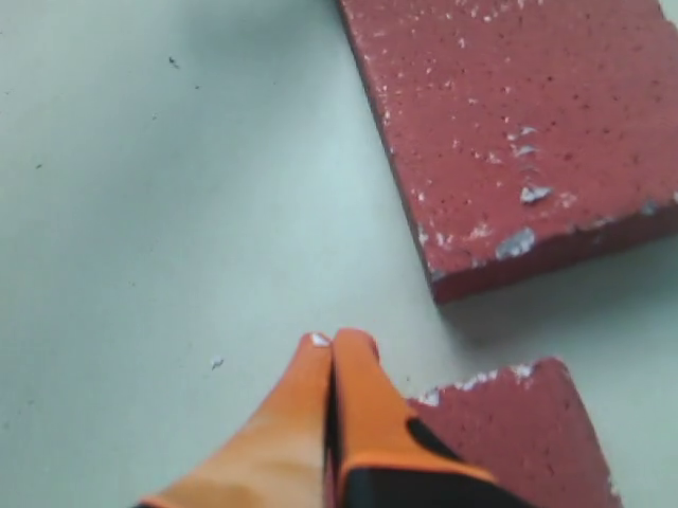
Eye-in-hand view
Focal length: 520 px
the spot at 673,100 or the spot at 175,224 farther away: The spot at 175,224
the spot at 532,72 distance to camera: 217 mm
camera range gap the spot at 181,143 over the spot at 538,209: 95 mm
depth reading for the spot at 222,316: 249 mm
